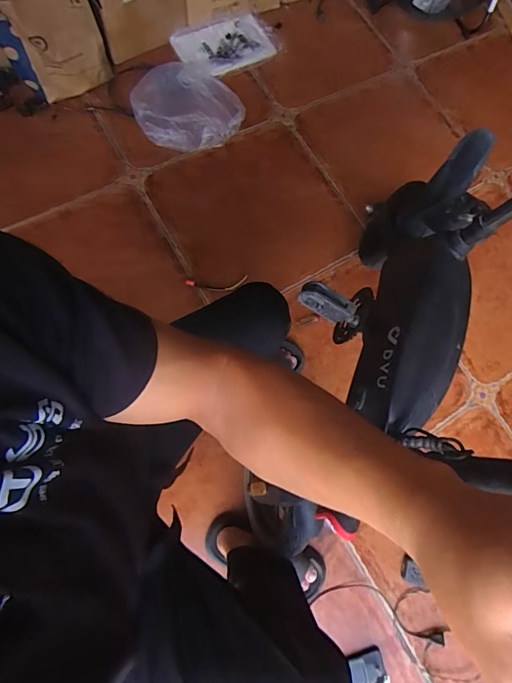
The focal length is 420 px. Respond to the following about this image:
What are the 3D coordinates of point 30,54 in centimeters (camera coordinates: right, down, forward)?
(-55.8, -71.5, 99.2)

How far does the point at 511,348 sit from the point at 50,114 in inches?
54.67

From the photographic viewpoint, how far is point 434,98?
1.297 meters

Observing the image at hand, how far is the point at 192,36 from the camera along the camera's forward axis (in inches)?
46.06

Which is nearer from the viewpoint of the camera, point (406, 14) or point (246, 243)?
point (246, 243)

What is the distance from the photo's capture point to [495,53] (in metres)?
1.239

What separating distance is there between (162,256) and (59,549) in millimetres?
856

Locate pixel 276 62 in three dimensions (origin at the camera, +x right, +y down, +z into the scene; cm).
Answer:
(6.6, -92.8, 127.7)

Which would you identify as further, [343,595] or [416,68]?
[416,68]

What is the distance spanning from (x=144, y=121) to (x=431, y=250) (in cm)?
83.2

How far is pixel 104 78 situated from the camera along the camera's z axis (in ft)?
3.629

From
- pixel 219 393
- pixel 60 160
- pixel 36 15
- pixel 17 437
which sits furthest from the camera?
pixel 60 160

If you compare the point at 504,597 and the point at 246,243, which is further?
the point at 246,243

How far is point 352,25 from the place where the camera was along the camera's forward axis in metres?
1.297

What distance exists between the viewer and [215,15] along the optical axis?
46.61 inches

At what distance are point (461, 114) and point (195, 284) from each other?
1.083m

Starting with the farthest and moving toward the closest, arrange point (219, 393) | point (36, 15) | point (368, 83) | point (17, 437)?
point (368, 83)
point (36, 15)
point (219, 393)
point (17, 437)

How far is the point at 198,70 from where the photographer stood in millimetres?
1127

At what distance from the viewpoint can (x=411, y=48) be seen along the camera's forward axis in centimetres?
138.4

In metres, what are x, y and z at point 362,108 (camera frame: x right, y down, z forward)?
(0.317, -0.698, 1.149)

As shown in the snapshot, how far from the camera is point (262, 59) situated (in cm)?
124.7

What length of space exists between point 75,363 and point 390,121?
48.33 inches

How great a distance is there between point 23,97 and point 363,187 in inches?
38.91
